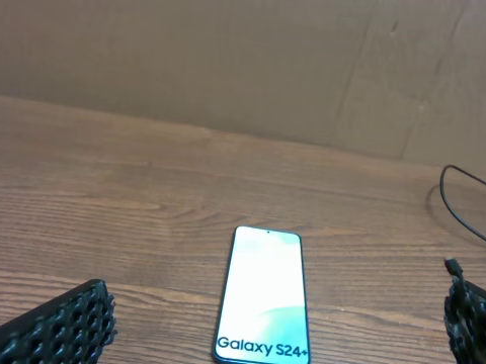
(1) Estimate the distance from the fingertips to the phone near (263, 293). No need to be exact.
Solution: 0.21 m
